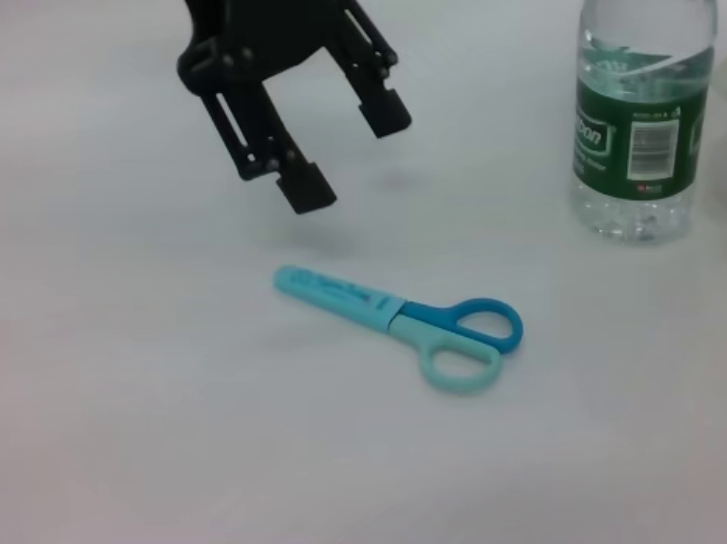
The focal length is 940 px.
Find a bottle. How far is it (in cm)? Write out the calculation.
Pixel: (648, 16)
Edge pixels: (580, 37), (711, 52)
Span in the image = √((711 - 580)² + (52 - 37)²) = 132 px
Actual span ≈ 5.5 cm
Distance from the camera = focal length × actual span / span in the image = 940 × 5.5 / 132 = 39.2 cm
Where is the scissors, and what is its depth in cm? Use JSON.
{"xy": [430, 327], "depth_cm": 40.9}
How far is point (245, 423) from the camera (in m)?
0.38
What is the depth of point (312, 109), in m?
0.58
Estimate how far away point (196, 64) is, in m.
0.40
